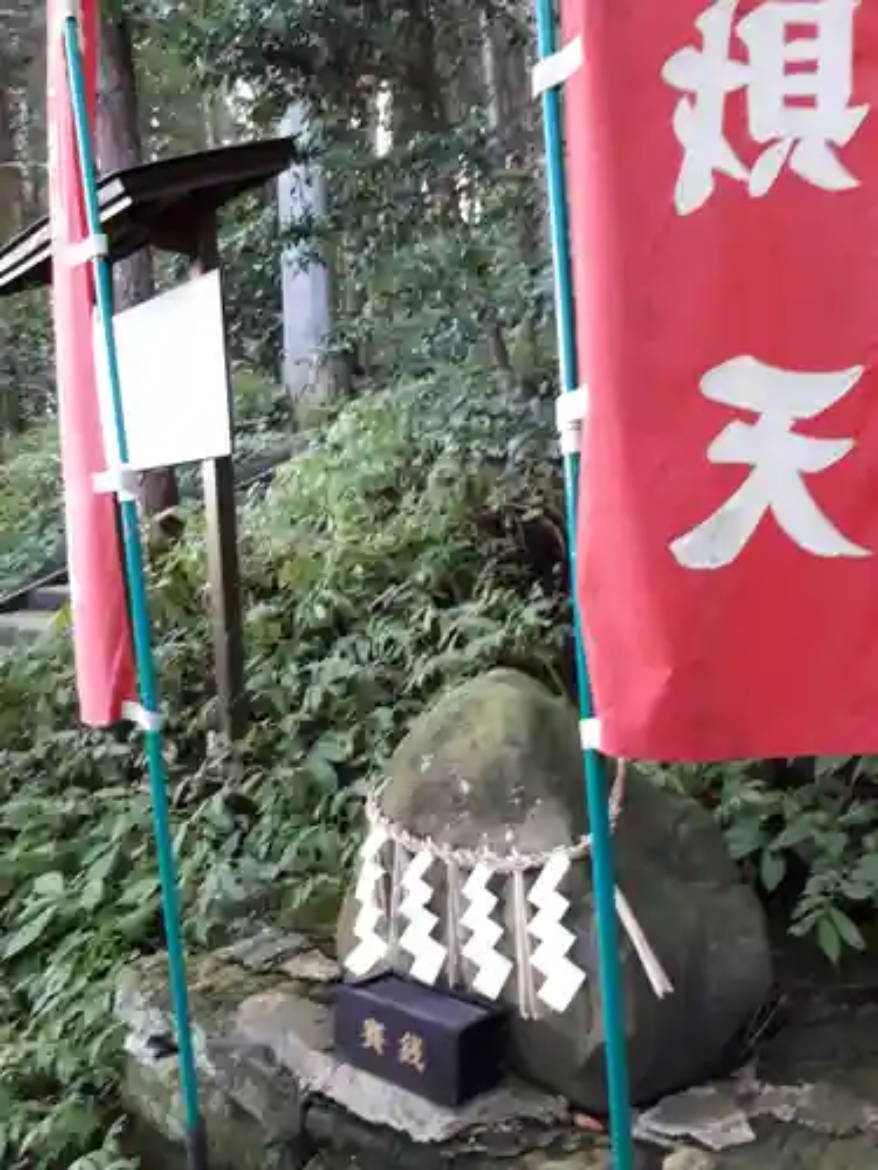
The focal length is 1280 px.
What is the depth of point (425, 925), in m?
3.45
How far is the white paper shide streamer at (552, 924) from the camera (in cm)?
320.4
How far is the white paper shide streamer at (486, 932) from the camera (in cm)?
331.4
